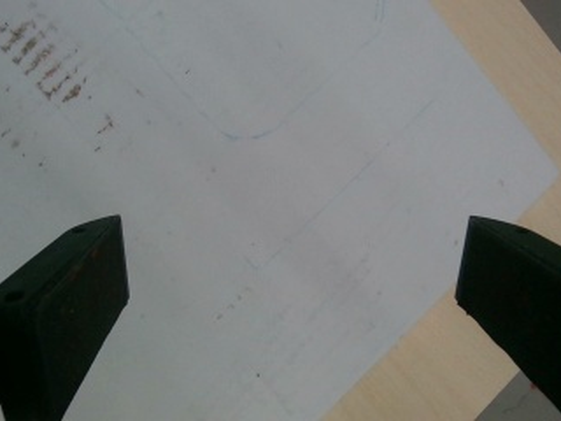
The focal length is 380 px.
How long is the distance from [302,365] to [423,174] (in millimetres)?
184

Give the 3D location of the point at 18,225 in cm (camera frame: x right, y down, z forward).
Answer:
(-18.9, 1.1, 26.1)

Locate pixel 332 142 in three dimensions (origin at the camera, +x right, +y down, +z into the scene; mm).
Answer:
(41, -54, 307)

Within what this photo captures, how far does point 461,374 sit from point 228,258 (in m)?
0.224

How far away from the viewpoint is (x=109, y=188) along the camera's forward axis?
0.896 feet

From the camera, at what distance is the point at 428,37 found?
0.325 metres

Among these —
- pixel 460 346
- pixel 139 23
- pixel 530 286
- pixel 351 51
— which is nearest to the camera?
pixel 530 286

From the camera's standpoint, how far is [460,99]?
0.331m

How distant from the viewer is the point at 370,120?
0.314 meters

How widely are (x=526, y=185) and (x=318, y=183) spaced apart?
7.40 inches

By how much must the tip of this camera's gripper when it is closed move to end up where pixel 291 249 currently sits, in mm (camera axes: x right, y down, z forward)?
(7, 24, 188)

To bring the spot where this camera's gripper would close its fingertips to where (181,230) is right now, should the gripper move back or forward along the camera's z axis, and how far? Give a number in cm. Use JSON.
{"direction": "forward", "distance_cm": 17.1}

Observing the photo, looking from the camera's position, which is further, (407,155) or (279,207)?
(407,155)

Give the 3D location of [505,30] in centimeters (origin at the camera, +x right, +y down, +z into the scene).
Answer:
(19.9, -15.9, 34.9)

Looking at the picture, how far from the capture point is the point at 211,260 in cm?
28.8

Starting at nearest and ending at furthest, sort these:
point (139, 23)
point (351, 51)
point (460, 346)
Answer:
point (139, 23) → point (351, 51) → point (460, 346)

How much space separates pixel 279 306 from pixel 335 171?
0.115m

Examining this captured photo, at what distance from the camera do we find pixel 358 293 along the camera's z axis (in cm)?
31.2

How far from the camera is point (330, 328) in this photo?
30.7 cm

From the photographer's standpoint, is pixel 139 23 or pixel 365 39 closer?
pixel 139 23

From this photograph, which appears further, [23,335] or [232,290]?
[232,290]

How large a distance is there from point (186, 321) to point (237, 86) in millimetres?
184

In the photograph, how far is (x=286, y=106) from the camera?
11.80 inches

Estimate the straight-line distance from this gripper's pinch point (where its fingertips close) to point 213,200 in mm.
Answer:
184

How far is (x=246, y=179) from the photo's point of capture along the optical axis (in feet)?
0.963

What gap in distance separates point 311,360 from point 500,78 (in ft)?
0.956

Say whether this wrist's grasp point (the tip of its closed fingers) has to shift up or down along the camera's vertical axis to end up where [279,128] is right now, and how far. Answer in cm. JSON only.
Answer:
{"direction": "up", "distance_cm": 7.0}
